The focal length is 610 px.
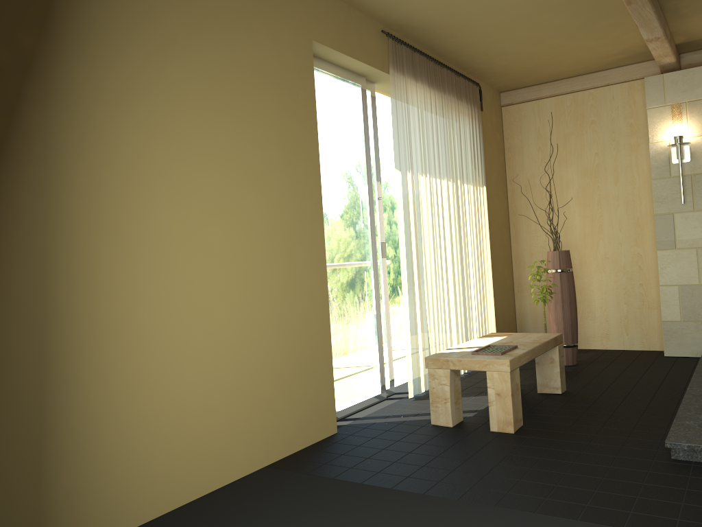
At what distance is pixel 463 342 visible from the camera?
5.04 metres

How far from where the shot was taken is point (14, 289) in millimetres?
2060

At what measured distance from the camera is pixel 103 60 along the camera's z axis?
2405mm

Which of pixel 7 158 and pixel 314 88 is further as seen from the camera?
pixel 314 88

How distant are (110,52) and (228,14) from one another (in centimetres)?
78

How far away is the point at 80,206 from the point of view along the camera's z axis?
7.49ft

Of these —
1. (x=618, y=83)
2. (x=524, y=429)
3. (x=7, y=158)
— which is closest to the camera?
(x=7, y=158)

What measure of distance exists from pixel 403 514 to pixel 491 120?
179 inches

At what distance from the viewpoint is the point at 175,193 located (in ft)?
8.74

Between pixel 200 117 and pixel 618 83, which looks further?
pixel 618 83

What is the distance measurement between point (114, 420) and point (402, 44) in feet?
11.1

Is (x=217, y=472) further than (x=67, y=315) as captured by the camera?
Yes

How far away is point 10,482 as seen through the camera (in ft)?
6.60

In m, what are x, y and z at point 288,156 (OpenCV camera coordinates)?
(-0.34, -0.53, 3.34)

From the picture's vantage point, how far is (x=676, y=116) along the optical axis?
16.5ft

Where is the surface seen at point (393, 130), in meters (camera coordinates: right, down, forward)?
(0.30, -0.87, 4.28)

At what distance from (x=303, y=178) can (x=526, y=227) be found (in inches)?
136

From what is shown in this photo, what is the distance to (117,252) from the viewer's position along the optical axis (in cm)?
240

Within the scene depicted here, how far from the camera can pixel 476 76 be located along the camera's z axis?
18.8 feet

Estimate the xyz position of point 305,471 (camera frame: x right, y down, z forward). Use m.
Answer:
(-0.22, 1.04, 2.92)

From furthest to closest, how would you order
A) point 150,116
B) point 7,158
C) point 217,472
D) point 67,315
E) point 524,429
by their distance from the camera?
point 524,429
point 217,472
point 150,116
point 67,315
point 7,158

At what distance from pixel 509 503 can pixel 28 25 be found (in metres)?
2.53

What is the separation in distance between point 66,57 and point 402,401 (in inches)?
118
